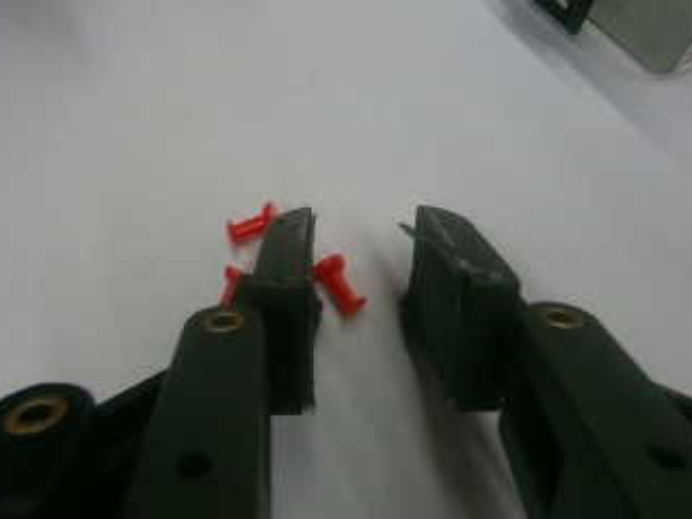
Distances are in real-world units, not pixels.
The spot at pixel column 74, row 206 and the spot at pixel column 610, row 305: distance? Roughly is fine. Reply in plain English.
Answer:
My estimate is 142 mm.
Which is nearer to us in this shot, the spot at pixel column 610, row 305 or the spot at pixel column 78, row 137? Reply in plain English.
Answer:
Should be the spot at pixel column 610, row 305.
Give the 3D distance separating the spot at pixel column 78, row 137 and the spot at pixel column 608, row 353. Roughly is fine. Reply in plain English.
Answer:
Somewhere around 155 mm.
